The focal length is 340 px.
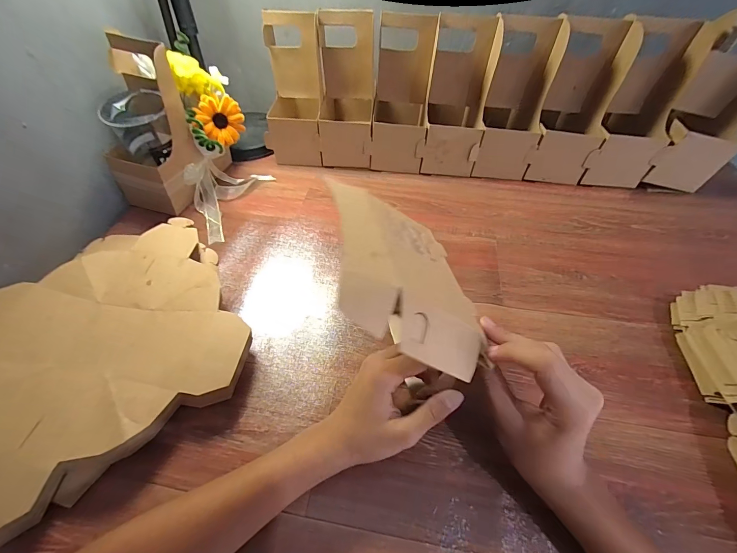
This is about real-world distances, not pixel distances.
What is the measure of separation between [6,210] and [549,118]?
0.907 metres

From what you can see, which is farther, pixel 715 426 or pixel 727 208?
pixel 727 208

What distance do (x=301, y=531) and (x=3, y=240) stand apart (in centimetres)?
48.1

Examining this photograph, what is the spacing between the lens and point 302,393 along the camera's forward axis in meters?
0.369

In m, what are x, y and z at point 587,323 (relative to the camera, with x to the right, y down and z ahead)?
(0.270, 0.058, 0.427)

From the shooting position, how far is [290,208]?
58.0cm

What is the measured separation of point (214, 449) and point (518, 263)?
1.450 ft

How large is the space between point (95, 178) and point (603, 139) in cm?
80.0

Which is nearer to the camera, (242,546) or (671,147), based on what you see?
(242,546)

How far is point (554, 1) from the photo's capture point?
0.591 metres

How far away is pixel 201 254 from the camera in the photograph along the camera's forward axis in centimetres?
47.5

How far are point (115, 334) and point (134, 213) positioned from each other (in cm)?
29.1

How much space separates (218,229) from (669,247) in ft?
2.244

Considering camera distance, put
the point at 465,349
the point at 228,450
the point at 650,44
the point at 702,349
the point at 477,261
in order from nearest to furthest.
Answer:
1. the point at 465,349
2. the point at 228,450
3. the point at 702,349
4. the point at 477,261
5. the point at 650,44

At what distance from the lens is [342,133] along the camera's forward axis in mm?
608

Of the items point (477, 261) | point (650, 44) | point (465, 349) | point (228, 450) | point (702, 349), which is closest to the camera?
point (465, 349)

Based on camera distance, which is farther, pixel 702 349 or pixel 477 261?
pixel 477 261

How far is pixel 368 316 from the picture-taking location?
195 mm

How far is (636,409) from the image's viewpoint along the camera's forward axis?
1.170 feet

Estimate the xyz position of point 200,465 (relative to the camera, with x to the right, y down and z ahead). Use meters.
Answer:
(-0.161, 0.181, 0.323)

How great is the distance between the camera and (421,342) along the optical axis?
0.728ft

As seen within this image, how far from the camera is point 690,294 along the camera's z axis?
1.351ft

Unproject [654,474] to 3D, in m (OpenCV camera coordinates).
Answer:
(0.261, 0.181, 0.317)
